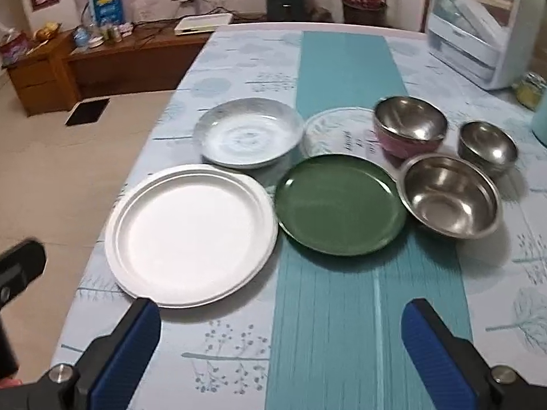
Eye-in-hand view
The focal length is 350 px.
Is a right pan the correct fix for the dish rack box seen at (x=485, y=19) being off-centre?
=> Yes.
Which side of centre would the dish rack box seen at (x=485, y=19) appear on in a copy of this photo wrongly mirrored left-to-right once, right or left?
=> Left.
